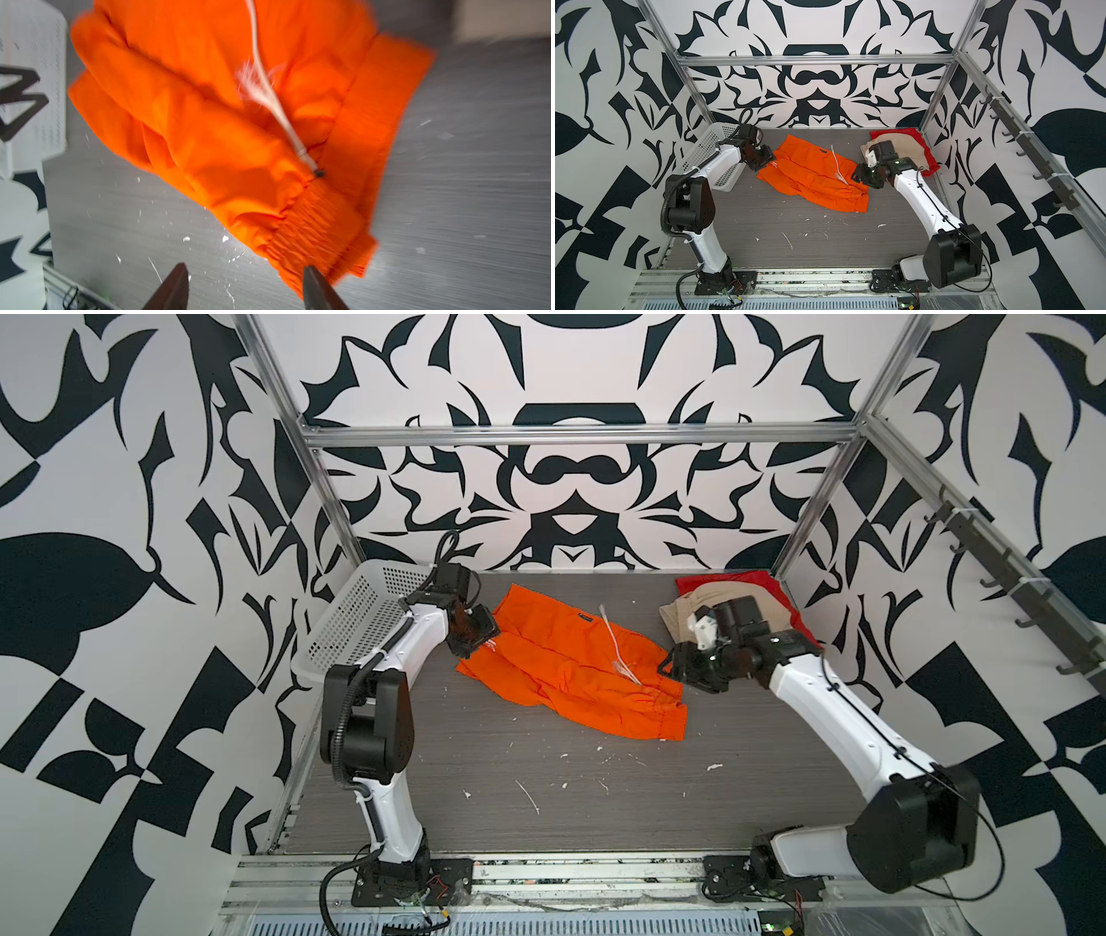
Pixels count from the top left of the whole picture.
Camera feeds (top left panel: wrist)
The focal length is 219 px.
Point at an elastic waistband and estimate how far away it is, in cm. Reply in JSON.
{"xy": [315, 223], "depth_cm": 16.8}
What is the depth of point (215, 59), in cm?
27.9
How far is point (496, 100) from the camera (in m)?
0.17
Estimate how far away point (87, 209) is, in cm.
48.2
